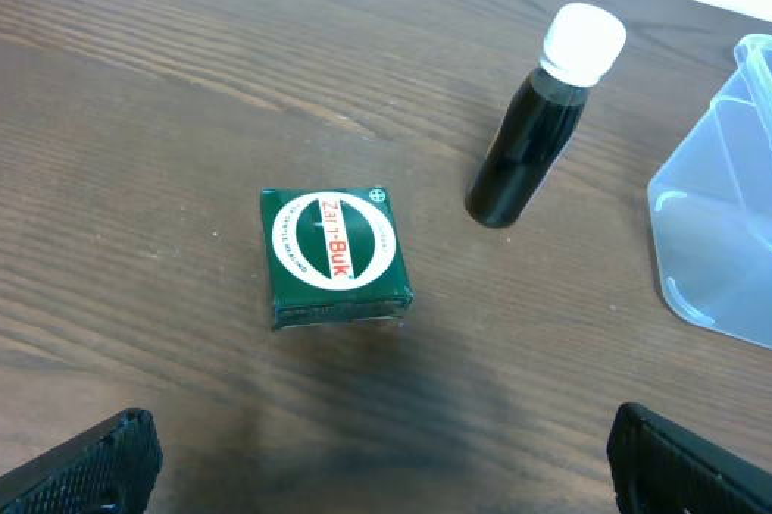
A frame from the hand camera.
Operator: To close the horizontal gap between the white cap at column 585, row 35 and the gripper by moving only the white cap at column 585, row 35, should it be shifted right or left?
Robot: Left
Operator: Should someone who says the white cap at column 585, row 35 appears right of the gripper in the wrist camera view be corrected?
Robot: No
